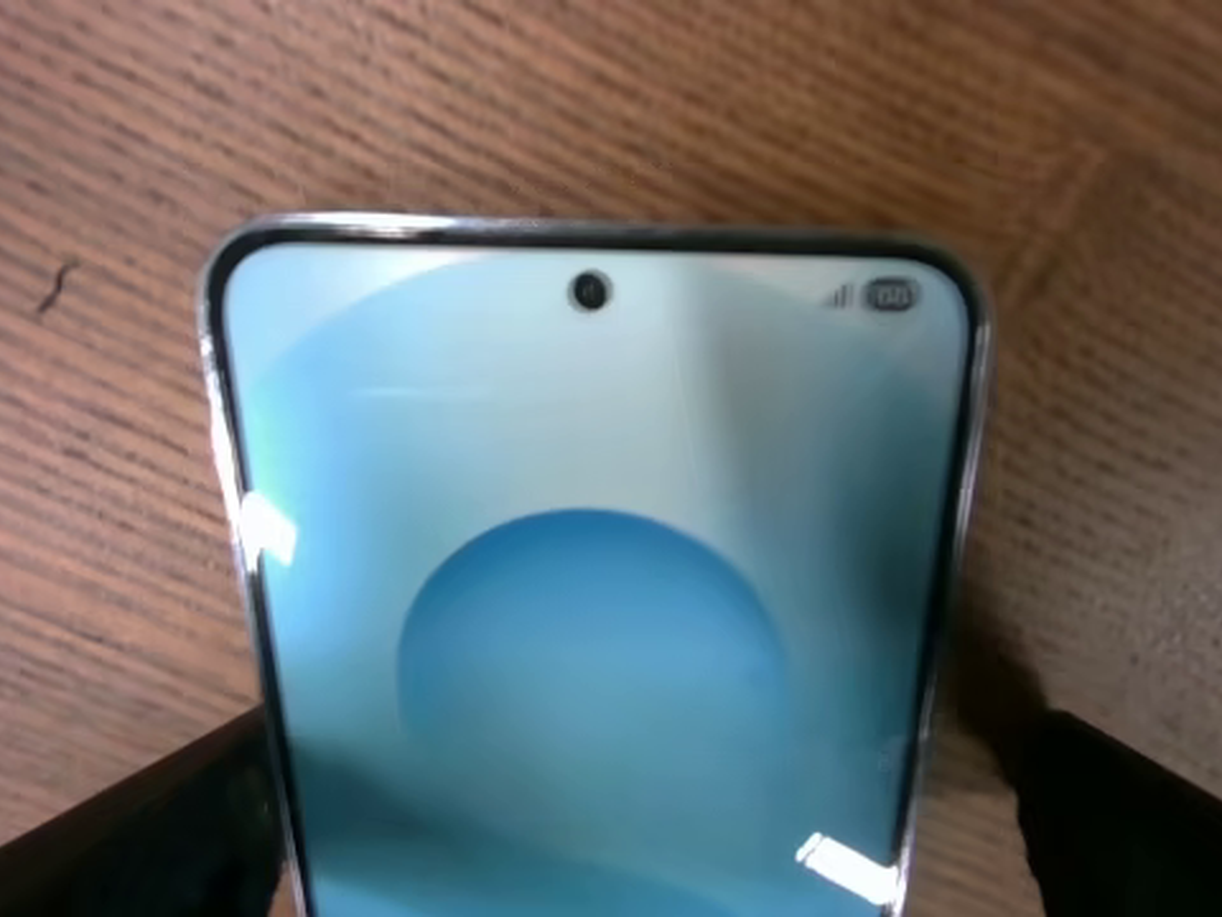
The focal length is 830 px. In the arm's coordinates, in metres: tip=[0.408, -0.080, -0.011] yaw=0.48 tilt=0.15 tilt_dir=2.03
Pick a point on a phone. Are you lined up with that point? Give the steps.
Phone: pixel (596, 441)
Where the gripper would land: (665, 752)
Offset right in the image ≈ -0.007 m
Offset up in the image ≈ 0.039 m
Image right, in the arm's axes = (cos(yaw), sin(yaw)) = (cos(0.48), sin(0.48)) = (0.887, 0.462)
Image up, in the arm's axes = (-sin(yaw), cos(yaw)) = (-0.462, 0.887)
Move = offset right · image right + offset up · image up = -0.007 · (0.887, 0.462) + 0.039 · (-0.462, 0.887) = (-0.024, 0.031) m
Target = tip + move = (0.408, -0.080) + (-0.024, 0.031) = (0.384, -0.049) m
Length of the move = √((-0.024)² + 0.031²) = 0.039 m
Lined up (within 0.02 m)? 0.039 ≥ 0.02, so no
